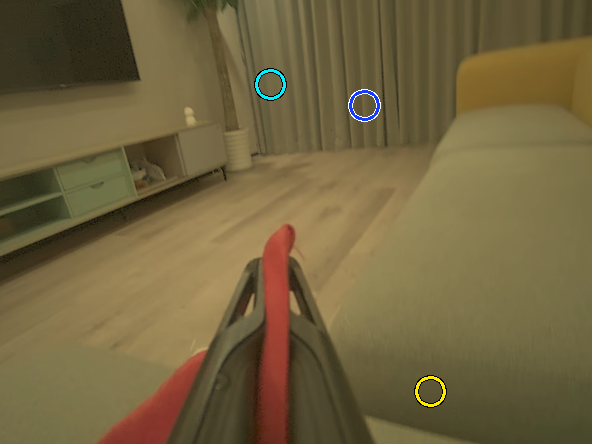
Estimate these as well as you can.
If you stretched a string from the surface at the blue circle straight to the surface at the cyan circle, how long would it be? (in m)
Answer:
0.96 m
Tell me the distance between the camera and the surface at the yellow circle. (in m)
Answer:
0.45 m
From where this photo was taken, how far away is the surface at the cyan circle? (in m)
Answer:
3.73 m
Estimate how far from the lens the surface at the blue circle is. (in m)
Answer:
3.44 m
